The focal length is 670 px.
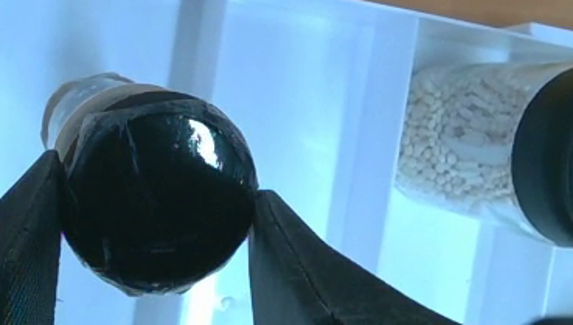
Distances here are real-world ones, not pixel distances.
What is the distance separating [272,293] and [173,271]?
3.4 cm

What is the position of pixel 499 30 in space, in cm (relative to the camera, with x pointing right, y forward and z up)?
(8.5, 28.7, 5.4)

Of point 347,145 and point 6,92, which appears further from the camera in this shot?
point 347,145

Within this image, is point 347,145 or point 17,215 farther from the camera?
point 347,145

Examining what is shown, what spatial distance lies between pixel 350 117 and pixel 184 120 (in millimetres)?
185

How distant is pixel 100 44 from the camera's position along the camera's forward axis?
0.856 feet

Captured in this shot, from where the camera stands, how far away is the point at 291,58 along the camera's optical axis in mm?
293

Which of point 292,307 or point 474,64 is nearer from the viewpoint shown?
point 292,307

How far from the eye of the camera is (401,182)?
312 millimetres

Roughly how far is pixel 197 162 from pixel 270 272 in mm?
33

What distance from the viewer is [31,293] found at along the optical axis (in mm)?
83

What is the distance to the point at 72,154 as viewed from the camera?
12.7cm

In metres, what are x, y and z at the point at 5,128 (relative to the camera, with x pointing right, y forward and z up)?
(-0.111, 0.250, 0.013)

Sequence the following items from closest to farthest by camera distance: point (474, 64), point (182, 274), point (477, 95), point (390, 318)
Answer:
point (390, 318) < point (182, 274) < point (477, 95) < point (474, 64)

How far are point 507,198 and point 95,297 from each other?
16.0 centimetres

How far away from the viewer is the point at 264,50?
0.288 metres

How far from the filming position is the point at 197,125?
130 mm

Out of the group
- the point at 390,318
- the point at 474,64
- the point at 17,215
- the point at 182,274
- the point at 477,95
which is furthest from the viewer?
the point at 474,64

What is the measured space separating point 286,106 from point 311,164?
1.11 inches

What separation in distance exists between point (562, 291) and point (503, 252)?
5.2 cm

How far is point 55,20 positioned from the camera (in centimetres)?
25.2

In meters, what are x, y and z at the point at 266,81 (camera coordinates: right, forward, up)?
(-0.010, 0.290, 0.035)

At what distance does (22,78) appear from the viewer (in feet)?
0.822
